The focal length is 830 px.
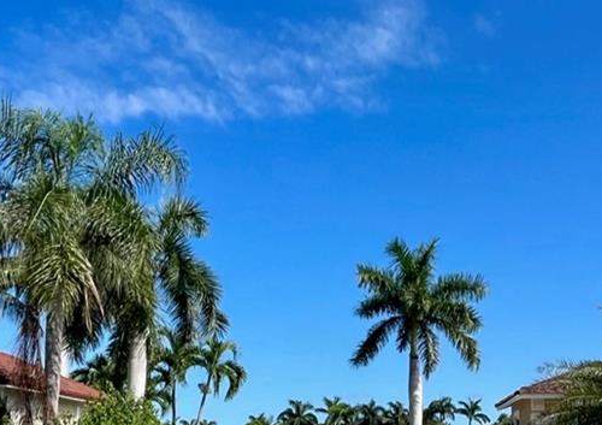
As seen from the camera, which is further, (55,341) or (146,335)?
(146,335)

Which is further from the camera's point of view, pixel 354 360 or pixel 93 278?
pixel 354 360

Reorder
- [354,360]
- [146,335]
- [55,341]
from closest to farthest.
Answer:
[55,341]
[146,335]
[354,360]

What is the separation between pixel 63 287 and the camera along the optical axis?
1716 cm

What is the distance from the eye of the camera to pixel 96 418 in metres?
16.1

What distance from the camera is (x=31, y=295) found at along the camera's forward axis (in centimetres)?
1766

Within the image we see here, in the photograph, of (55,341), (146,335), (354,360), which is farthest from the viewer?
(354,360)

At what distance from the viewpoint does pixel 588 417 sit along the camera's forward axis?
16338 mm

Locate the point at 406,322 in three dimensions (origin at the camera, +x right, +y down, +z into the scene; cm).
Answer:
(426, 443, 3321)

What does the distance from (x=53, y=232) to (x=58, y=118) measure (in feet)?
10.8

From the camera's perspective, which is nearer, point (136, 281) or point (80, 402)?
point (136, 281)

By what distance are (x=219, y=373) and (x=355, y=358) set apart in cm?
721

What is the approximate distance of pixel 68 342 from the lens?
70.6ft

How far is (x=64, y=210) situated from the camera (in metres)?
18.2

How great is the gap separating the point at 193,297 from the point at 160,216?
118 inches

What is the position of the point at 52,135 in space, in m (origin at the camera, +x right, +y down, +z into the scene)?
(-5.47, -1.69, 19.54)

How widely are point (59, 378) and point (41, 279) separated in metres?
3.15

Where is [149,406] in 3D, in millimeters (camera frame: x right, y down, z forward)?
(-3026, 3953, 17333)

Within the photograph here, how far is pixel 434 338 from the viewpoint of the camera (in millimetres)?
33170

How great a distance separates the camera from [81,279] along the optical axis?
17718 mm

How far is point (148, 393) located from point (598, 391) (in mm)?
20814

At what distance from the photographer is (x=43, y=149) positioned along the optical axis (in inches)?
769

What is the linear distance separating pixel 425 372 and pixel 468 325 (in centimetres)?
262
